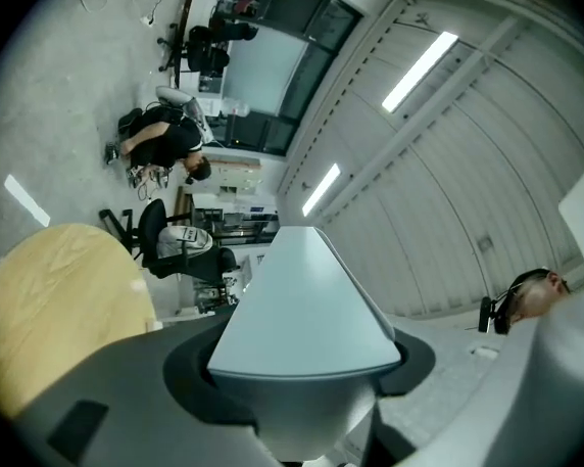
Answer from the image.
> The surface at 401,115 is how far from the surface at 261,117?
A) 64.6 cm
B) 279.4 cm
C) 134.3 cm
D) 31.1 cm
B)
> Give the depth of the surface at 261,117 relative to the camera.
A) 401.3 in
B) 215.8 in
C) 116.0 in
C)
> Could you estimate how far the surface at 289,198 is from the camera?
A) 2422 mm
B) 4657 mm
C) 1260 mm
B)
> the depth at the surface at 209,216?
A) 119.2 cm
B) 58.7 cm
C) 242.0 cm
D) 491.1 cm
D)
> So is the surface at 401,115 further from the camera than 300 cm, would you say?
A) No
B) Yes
A)
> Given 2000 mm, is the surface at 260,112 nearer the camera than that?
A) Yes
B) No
B)
